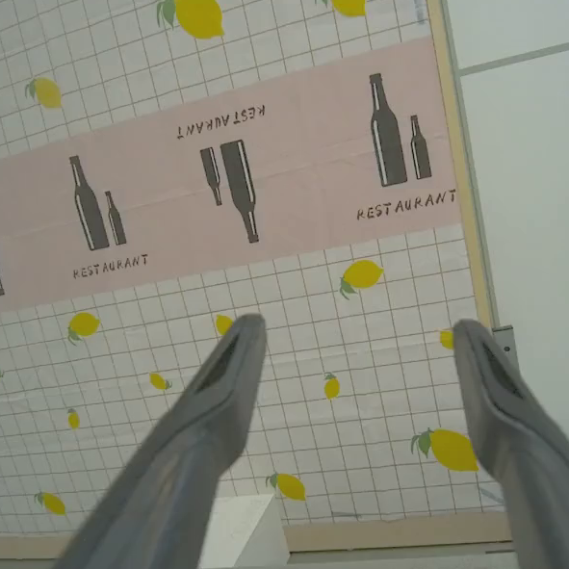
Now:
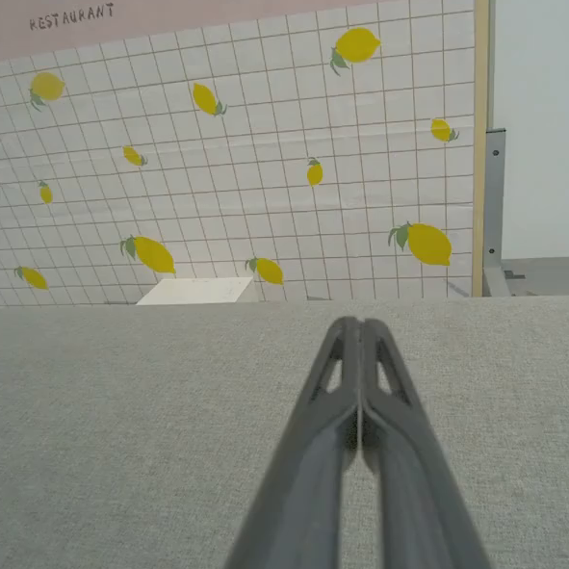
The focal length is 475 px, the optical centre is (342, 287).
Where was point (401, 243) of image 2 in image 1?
[425, 449]
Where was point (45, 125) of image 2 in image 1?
[79, 356]
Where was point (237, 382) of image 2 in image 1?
out of view
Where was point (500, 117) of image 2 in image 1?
[504, 318]
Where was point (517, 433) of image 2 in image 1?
out of view
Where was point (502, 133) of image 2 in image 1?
[509, 330]
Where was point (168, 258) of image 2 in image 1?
hidden
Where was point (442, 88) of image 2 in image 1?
[444, 304]
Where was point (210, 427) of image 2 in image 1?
out of view
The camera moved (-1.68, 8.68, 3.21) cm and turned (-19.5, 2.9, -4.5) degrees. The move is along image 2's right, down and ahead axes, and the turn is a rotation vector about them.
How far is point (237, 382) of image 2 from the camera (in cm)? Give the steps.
Match in image 1: out of view, so can't triangulate
Depth by eye: about 33.8 cm
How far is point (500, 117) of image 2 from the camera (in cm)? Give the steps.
Match in image 1: (504, 318)
Lens distortion: small
With the camera's turn undone = (504, 318) rotated by (19.5, -2.9, 4.5) degrees = (486, 166)
Disparity in y = 166 - 117 = 49 px
Pixels from centre = 166 - 287 = -121 px
Depth = (focal length * move down - pixels from centre * move ahead) / disparity = (475 * 8.68 - (-121) * 3.21) / 49 = (4123 - (-388.41)) / 49 = 4511.41 / 49 = 92.1 cm
